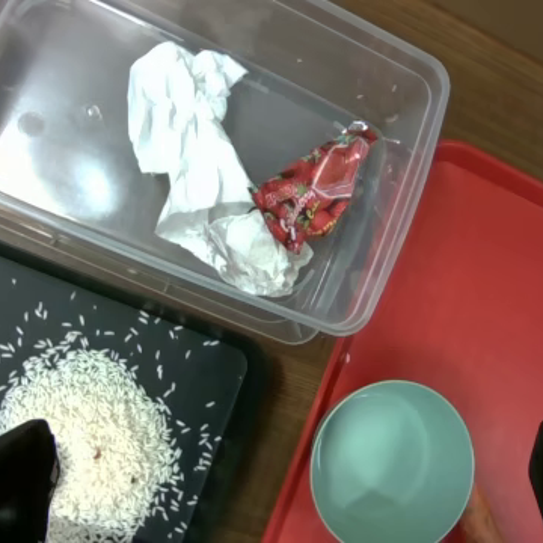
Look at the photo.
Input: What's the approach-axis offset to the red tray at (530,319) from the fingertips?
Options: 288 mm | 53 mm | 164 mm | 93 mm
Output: 288 mm
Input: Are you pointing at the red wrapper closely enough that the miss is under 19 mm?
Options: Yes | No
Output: No
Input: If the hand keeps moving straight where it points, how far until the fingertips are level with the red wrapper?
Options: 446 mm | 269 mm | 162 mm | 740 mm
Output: 269 mm
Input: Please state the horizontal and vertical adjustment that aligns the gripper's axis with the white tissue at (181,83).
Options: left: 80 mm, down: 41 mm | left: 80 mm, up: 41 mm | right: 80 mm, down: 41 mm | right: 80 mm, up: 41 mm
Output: left: 80 mm, up: 41 mm
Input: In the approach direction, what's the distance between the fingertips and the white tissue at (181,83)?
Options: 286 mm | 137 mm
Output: 286 mm
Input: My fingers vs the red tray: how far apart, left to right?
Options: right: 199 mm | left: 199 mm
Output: right: 199 mm
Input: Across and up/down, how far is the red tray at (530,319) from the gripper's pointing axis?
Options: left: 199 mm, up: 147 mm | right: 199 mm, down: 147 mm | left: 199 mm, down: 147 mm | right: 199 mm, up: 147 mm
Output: right: 199 mm, down: 147 mm
